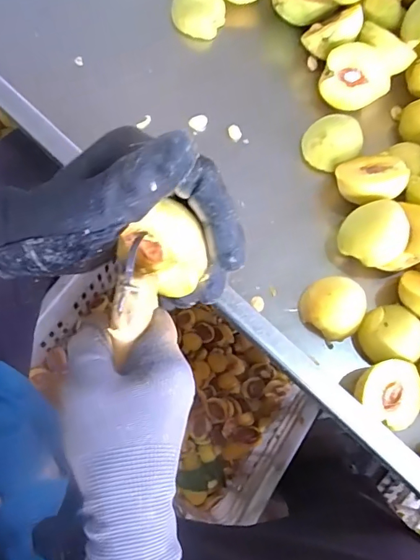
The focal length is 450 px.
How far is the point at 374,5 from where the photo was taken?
1.802 feet

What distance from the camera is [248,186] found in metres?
0.508

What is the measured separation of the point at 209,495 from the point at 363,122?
1.715 feet

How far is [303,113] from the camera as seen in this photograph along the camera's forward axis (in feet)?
1.802

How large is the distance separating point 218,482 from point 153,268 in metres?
0.461

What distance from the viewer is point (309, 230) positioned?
0.498m

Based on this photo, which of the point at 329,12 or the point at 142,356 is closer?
the point at 142,356

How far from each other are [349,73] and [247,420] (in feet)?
1.432

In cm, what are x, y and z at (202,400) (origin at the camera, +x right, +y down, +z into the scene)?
(-1.1, 16.9, 61.5)

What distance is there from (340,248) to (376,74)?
0.197 meters

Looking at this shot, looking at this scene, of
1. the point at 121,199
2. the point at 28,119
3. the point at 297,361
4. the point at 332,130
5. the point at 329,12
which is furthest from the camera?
the point at 329,12

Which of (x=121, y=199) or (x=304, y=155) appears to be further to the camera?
(x=304, y=155)

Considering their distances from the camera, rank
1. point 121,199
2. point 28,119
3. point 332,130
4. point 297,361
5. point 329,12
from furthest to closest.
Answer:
point 329,12 → point 332,130 → point 28,119 → point 297,361 → point 121,199

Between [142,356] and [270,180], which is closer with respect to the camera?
[142,356]

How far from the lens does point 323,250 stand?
1.620ft

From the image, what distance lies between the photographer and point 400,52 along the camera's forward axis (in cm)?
53.2

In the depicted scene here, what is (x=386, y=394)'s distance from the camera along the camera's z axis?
0.405 metres

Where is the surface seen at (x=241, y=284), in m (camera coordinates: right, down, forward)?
(0.030, 0.007, 0.463)

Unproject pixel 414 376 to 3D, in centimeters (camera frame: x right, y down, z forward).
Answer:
(18.1, 8.9, 41.7)

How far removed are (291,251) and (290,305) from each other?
58 millimetres

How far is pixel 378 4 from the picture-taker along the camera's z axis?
0.547 m

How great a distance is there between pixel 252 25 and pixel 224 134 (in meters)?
0.161

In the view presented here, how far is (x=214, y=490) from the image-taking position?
606 mm
